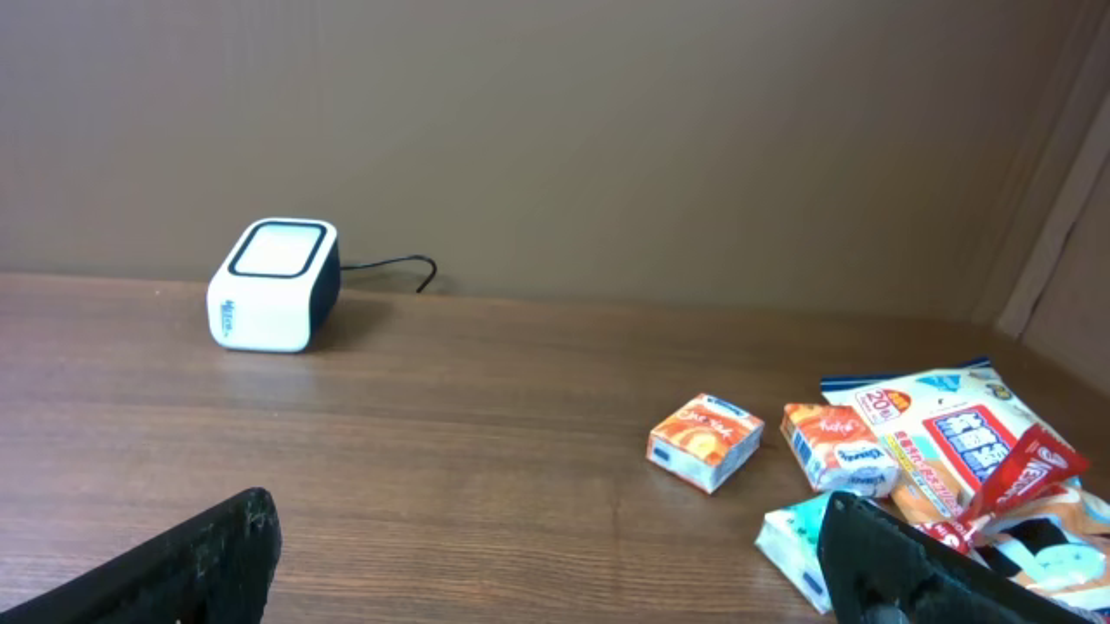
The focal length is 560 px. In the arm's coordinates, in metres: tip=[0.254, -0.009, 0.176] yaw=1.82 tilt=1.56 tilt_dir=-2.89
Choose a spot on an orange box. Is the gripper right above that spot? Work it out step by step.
Orange box: pixel (703, 441)
Going straight down, the gripper lands: below the image
Offset right in the image: about 0.112 m
Offset up in the image: about 0.233 m
Image right, in the arm's axes = (cos(yaw), sin(yaw)) = (cos(1.82), sin(1.82)) = (-0.247, 0.969)
Image up, in the arm's axes = (-sin(yaw), cos(yaw)) = (-0.969, -0.247)
Move = offset right * image right + offset up * image up = 0.112 * (-0.247, 0.969) + 0.233 * (-0.969, -0.247) = (-0.253, 0.051) m
Goal = tip + move = (0.254, -0.009) + (-0.253, 0.051) = (0.001, 0.042) m
Distance to move = sqrt((-0.253)^2 + 0.051^2) = 0.258 m
Lined up (within 0.02 m)? 0.258 >= 0.02, so no
